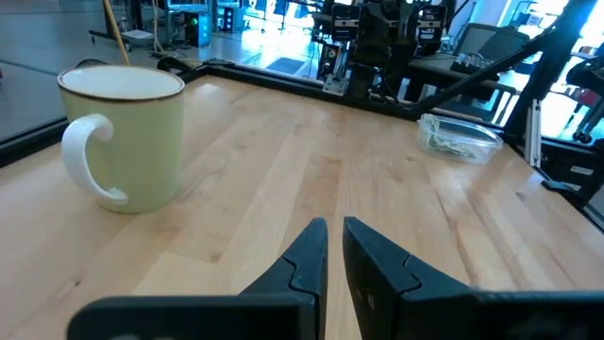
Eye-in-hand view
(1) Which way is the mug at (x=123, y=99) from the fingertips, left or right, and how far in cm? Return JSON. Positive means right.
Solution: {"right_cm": -15.1}
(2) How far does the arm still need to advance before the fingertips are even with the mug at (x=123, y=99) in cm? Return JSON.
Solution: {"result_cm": 14.3}
